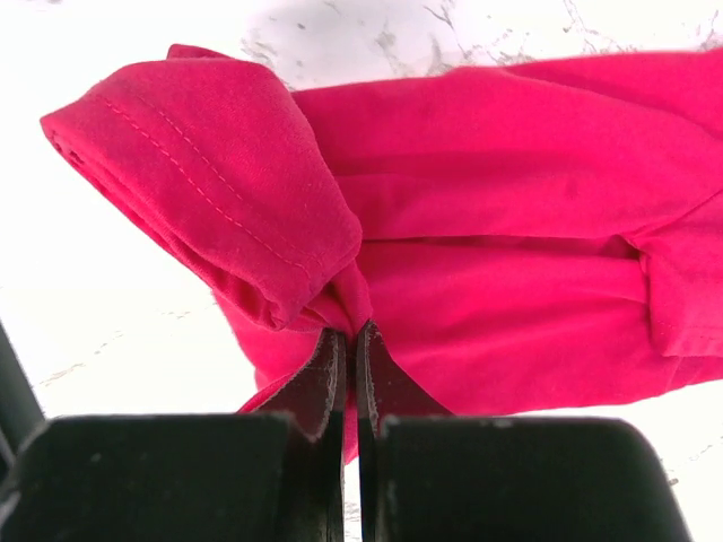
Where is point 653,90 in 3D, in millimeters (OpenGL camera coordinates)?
(147, 91, -219)

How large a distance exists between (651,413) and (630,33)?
0.241 metres

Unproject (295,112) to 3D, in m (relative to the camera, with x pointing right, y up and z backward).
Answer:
(-0.020, 0.051, -0.140)

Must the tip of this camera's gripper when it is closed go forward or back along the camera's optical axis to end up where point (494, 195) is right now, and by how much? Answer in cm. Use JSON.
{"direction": "forward", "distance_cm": 6.3}

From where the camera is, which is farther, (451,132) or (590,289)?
(590,289)

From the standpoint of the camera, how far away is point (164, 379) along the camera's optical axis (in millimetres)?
237

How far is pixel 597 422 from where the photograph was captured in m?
0.034

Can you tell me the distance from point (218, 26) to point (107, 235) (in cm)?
10.9

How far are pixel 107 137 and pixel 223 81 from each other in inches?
1.42

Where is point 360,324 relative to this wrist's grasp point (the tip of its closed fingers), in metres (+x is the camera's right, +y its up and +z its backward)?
(0.002, 0.004, 0.010)

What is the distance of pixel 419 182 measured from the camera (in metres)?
0.209

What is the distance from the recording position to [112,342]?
0.226 metres

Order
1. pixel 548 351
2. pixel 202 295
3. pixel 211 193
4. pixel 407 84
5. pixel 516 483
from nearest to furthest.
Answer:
pixel 516 483, pixel 211 193, pixel 407 84, pixel 202 295, pixel 548 351

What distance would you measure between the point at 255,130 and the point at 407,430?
0.387 ft

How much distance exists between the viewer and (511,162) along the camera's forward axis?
0.214 m

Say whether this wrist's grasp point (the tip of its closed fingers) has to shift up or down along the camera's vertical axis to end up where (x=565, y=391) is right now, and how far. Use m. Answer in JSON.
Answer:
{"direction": "down", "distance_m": 0.051}

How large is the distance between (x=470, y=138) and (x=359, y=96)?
0.056m

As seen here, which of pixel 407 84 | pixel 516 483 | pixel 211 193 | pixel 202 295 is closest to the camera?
pixel 516 483

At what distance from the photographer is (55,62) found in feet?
0.608

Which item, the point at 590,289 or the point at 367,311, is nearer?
the point at 367,311

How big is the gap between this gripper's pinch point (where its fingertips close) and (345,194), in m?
0.080

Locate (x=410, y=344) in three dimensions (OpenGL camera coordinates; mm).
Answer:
(27, -39, -237)

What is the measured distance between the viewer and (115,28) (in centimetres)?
18.5

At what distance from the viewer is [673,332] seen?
244 millimetres

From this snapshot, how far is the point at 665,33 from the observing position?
0.222m

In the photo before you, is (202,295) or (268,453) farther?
(202,295)

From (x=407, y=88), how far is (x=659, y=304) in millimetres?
180
